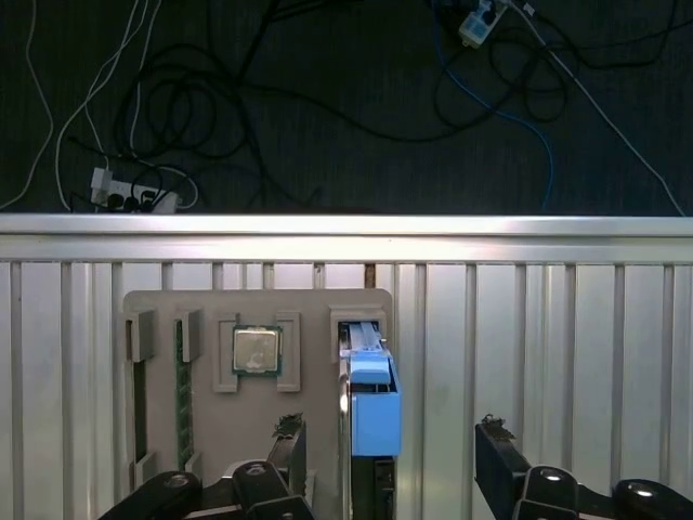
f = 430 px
Which arrow key, right or left, moves a cursor on this image from the disk toward the processor chip @ [257, 350]?
[A] left
[B] right
[A]
Suppose a bug flipped the camera feed horizontally. Would the disk then show up to the right or left of the processor chip @ [257, 350]?
[A] right
[B] left
[B]
